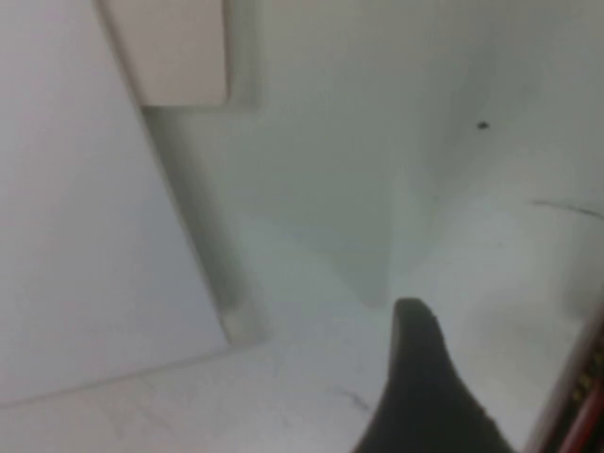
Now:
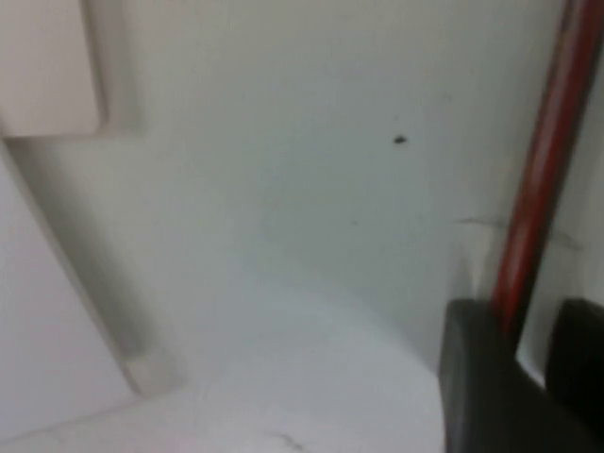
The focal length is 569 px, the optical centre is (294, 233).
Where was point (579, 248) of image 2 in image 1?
out of view
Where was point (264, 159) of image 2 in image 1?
[360, 137]
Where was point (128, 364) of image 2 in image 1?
[224, 315]
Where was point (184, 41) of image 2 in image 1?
[302, 31]
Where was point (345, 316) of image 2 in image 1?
[419, 284]
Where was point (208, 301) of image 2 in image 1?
[297, 263]
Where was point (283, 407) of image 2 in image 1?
[355, 365]
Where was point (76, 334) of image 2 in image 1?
[182, 284]
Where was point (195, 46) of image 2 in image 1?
[311, 36]
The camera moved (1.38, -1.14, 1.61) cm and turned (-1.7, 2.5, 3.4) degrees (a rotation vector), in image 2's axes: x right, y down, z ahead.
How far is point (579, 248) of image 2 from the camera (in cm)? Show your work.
In image 1: out of view, so can't triangulate
Estimated depth ≈ 11.7 cm
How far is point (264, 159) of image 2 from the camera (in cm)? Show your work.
In image 1: (360, 137)
Lens distortion: small
With the camera's turn undone = (360, 137) rotated by (1.7, -2.5, -3.4) degrees = (329, 117)
Disparity in x = 329 − 264 = 65 px
Pixels from centre = 329 − 294 = 35 px
Depth = (focal length × move right − pixels from centre × move ahead) ÷ disparity = (569 × 1.38 − 35 × 1.61) ÷ 65 = (785.22 − 56.35) ÷ 65 = 728.87 ÷ 65 = 11.2 cm
